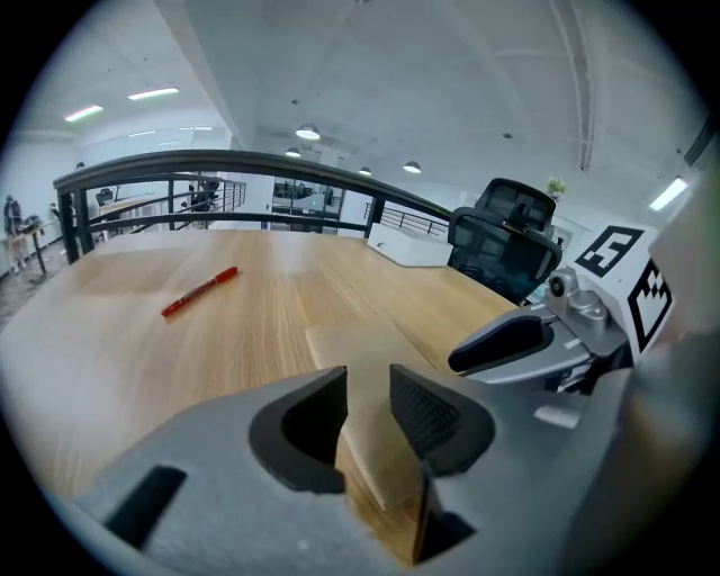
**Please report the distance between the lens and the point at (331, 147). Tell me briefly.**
195.4 inches or so.

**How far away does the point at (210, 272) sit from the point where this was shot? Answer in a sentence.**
It's 9.0 inches away.

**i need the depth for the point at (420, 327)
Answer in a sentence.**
That's 9.4 inches.

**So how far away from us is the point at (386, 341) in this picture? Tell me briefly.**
Looks like 7.8 inches.

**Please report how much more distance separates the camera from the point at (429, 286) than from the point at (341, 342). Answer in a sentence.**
The gap is 8.6 inches.

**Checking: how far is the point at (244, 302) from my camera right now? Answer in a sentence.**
It's roughly 7.8 inches from the lens.

